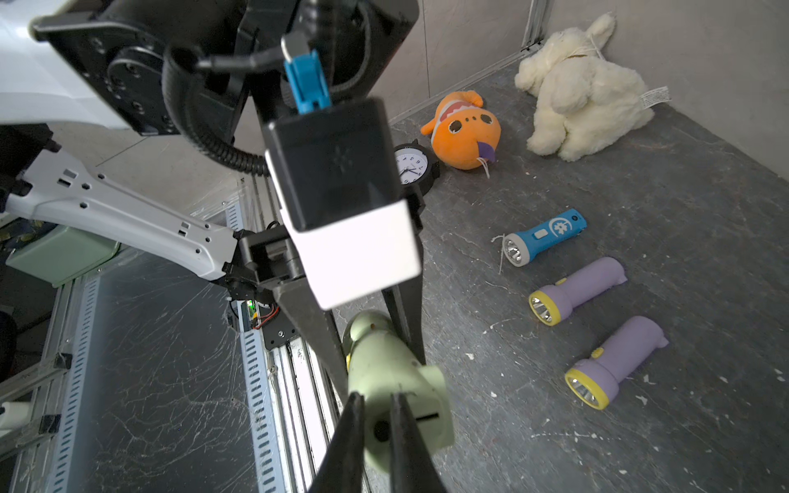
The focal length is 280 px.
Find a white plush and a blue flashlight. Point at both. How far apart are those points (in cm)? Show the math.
White plush: at (587, 91), depth ≈ 41.4 cm
Blue flashlight: at (524, 243), depth ≈ 40.1 cm
Difference across the image ≈ 23.6 cm
Depth difference = 41.4 - 40.1 = 1.3 cm
Distance = √(difference across the image² + depth difference²) = √(23.6² + 1.3²) = 23.6 cm
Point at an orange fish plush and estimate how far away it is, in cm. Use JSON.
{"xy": [464, 127], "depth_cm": 46.3}
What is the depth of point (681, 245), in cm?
39.0
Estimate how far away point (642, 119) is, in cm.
43.4
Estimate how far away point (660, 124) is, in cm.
47.6
